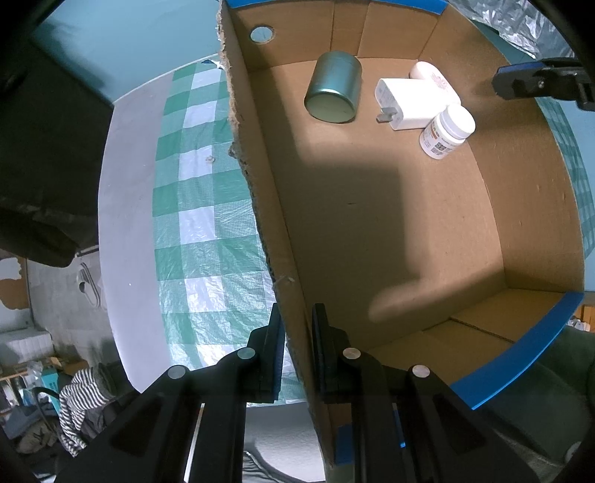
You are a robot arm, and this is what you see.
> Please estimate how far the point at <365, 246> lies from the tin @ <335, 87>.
About 13.0 centimetres
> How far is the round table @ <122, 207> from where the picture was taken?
About 18.7 centimetres
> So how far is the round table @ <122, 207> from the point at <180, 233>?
About 8.6 centimetres
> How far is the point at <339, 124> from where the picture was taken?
About 18.3 centimetres
